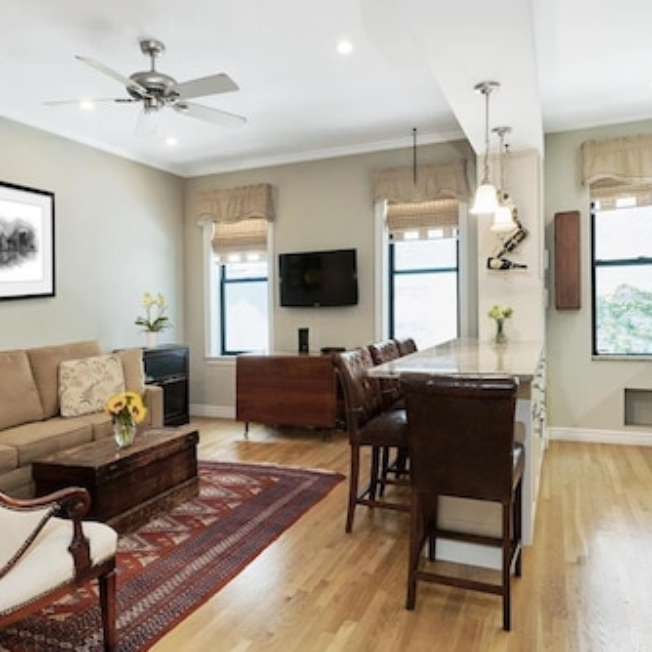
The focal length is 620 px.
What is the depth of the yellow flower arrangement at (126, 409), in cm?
362.9
